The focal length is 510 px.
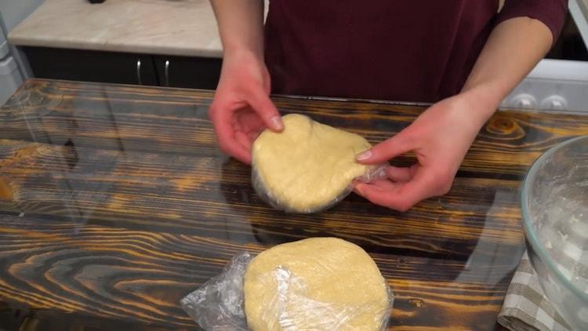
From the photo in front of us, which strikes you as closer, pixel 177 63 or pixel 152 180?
pixel 152 180

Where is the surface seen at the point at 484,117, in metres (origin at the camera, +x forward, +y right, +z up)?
(0.81, 0.30, 0.08)

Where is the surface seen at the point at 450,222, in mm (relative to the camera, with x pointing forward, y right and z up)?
(790, 241, -88)

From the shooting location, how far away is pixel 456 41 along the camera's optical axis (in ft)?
3.18

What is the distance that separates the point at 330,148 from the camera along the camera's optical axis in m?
0.85

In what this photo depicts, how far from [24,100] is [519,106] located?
1.21 metres

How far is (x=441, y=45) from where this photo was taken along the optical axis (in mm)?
933

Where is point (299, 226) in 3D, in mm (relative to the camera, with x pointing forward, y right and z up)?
(798, 8, -95)

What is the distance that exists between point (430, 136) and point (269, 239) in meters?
0.29

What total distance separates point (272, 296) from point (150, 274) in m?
0.19

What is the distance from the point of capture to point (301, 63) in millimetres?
1024

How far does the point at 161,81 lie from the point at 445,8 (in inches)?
37.0

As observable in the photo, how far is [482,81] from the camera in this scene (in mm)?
833

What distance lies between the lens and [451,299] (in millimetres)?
698

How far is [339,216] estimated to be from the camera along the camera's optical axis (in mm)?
809

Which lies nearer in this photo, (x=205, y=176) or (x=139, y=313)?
(x=139, y=313)

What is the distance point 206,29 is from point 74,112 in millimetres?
622

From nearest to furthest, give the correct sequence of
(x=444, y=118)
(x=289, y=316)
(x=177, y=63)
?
(x=289, y=316) → (x=444, y=118) → (x=177, y=63)

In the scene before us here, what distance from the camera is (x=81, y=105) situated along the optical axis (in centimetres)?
100

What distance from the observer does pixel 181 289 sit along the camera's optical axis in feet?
2.35

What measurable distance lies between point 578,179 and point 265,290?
18.8 inches

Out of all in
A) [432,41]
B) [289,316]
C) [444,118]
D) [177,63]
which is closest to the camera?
[289,316]
